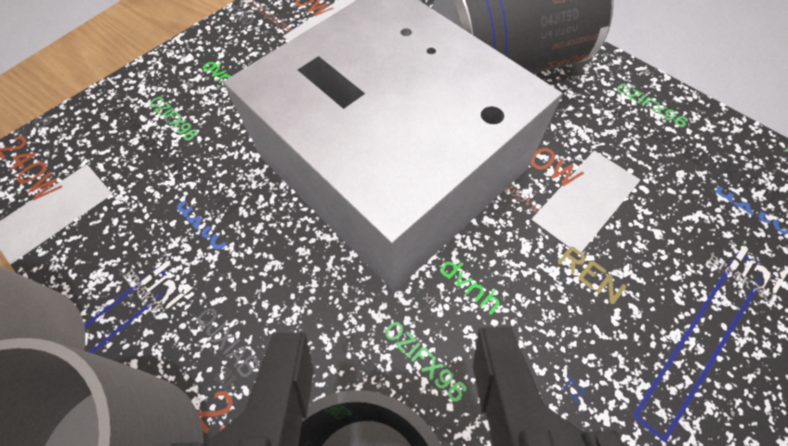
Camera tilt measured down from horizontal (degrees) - 63 degrees
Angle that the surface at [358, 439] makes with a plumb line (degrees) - 90 degrees
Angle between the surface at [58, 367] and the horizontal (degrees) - 88 degrees
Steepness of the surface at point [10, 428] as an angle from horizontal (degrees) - 87 degrees
